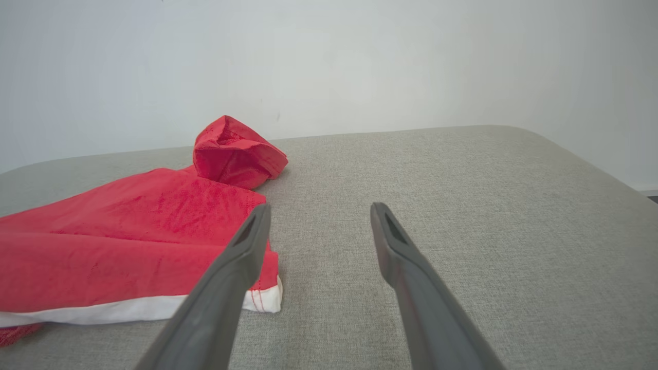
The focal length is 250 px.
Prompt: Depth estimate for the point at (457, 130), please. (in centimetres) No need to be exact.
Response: 44

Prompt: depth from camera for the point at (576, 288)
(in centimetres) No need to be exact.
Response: 17

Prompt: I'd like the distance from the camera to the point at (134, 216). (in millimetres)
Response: 209

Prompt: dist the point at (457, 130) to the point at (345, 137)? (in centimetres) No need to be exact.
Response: 20

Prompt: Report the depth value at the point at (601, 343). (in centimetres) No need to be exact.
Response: 15

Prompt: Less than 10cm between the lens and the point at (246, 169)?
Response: No.

